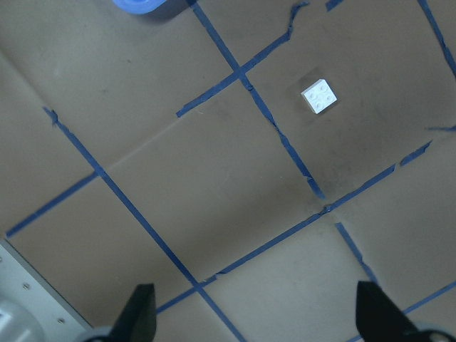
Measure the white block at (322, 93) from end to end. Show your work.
Physical size ≈ 3.3 cm
Edges: (308, 103), (330, 88)
Apparent size = √((330 - 308)² + (103 - 88)²) = 27 px
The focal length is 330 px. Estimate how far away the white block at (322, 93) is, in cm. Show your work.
Distance = focal length × physical size / apparent size = 330 × 3.3 / 27 = 40.3 cm
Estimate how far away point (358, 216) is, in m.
0.501
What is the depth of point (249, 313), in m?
0.547
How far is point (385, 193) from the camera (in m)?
0.491
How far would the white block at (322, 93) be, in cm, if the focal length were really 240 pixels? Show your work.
Distance = focal length × physical size / apparent size = 240 × 3.3 / 27 = 29.3 cm
